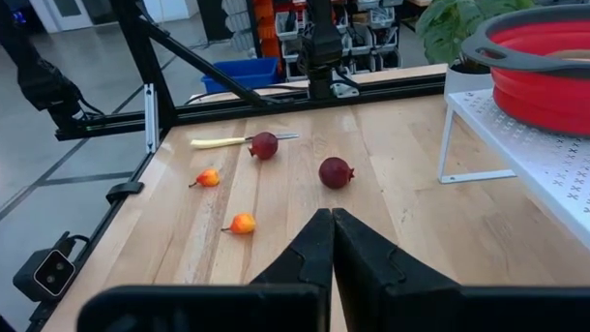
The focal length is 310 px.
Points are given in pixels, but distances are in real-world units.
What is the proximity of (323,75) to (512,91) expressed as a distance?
1.419 feet

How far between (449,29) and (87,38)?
6.436 m

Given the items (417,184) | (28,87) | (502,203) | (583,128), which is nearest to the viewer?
(583,128)

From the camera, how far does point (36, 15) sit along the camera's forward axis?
4967 mm

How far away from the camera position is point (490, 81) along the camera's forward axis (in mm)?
547

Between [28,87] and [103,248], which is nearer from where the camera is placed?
[103,248]

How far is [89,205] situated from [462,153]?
6.589 feet

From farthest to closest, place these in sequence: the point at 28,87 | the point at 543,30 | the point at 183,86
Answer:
the point at 183,86, the point at 28,87, the point at 543,30

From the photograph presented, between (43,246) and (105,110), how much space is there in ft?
5.167

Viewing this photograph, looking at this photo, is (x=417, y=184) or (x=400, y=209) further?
(x=417, y=184)

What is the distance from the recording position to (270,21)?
96.22 inches

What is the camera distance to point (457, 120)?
597 mm

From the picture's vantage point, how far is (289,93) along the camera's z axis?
753 mm

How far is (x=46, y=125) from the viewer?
2.906 metres

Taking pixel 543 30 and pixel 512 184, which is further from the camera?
pixel 512 184

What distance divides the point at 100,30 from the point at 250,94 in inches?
238.45

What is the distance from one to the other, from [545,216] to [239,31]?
8.494ft

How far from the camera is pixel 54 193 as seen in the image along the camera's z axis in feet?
6.541

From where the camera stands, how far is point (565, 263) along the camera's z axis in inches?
13.05

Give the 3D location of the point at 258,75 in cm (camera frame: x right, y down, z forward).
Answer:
(-25.0, -62.1, 215.7)

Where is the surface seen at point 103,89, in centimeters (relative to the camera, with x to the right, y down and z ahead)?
(-201.4, -80.6, 328.2)

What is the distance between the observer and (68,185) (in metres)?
2.050

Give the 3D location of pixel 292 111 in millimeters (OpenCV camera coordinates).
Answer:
(-5, -124, 716)
